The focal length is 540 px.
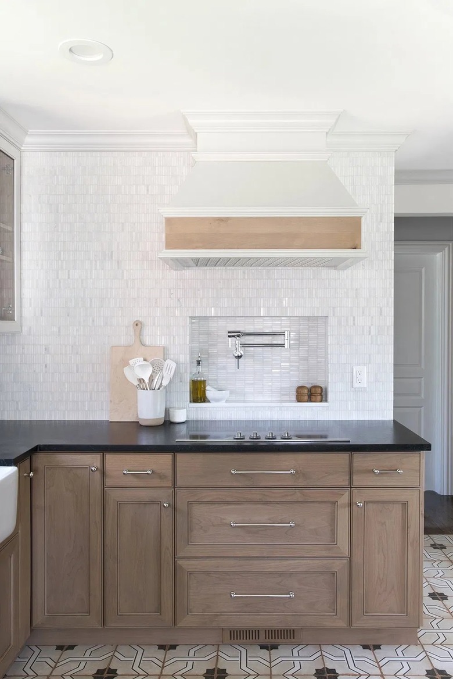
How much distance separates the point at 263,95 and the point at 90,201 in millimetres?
1125

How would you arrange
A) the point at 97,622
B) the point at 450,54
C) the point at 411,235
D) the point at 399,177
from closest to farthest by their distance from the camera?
the point at 450,54, the point at 97,622, the point at 399,177, the point at 411,235

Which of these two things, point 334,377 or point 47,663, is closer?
point 47,663

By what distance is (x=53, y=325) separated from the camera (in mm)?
3018

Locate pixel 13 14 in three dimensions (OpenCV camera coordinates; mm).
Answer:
(-698, -1063, 1786)

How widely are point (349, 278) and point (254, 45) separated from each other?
1392 mm

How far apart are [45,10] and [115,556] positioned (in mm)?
2126

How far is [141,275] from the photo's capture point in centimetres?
301

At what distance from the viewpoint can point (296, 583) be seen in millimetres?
2418

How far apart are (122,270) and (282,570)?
1.74 metres

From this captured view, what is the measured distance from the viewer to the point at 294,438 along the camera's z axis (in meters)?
2.55

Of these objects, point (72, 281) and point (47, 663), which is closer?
point (47, 663)

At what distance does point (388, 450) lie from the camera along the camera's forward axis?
2.39 m

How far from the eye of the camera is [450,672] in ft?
7.47

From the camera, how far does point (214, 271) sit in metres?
3.01

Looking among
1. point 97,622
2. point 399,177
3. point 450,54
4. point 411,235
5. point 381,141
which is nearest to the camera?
point 450,54

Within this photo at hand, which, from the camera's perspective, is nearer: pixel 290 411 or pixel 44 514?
pixel 44 514

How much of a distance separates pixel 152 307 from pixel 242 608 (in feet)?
5.16

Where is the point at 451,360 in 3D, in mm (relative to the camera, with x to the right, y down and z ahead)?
(1867, 171, 4520)

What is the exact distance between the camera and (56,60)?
6.87 feet

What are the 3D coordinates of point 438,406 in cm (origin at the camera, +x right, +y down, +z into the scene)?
(178, 56, 458)

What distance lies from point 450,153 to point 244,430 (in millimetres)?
2038

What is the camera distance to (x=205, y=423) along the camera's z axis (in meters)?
2.93
